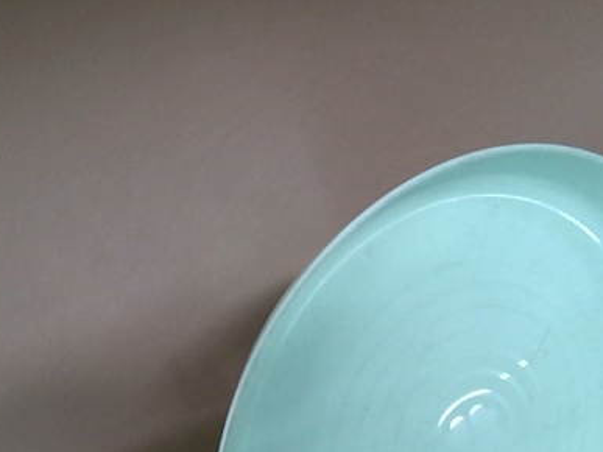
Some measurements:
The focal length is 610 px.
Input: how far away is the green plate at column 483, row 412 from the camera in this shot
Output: 179 mm.
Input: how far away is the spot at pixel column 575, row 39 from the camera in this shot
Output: 353 mm.
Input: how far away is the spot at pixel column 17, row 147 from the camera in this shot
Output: 275 mm.
